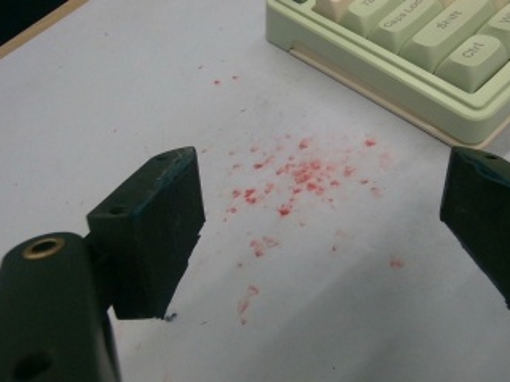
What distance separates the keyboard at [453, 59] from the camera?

Its depth is about 13.3 centimeters.

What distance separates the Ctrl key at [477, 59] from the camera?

Its depth is about 12.9 centimeters.

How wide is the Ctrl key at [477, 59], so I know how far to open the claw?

Probably around 1.6 centimeters.

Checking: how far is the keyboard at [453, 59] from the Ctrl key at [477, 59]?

roughly 0.8 centimeters

